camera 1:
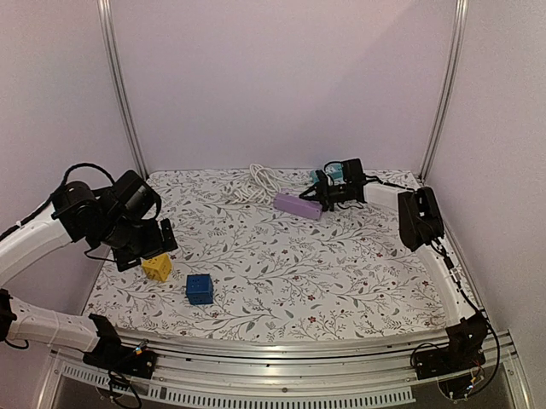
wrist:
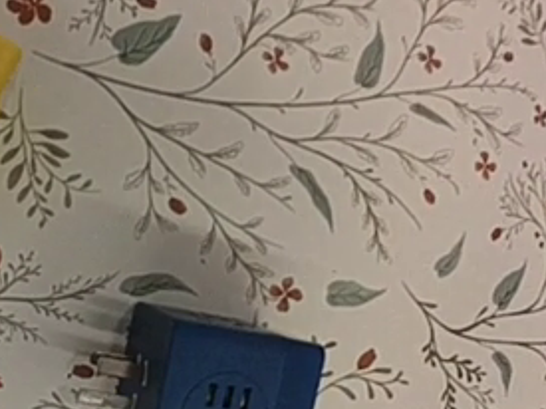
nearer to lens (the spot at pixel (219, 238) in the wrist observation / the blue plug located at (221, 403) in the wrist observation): the blue plug located at (221, 403) in the wrist observation
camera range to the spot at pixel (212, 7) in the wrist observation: 288 mm
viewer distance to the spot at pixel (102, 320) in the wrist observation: 263 mm
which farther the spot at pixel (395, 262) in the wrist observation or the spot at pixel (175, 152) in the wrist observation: the spot at pixel (395, 262) in the wrist observation
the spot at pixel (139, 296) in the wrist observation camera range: 270 mm
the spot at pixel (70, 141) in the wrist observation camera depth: 260 mm
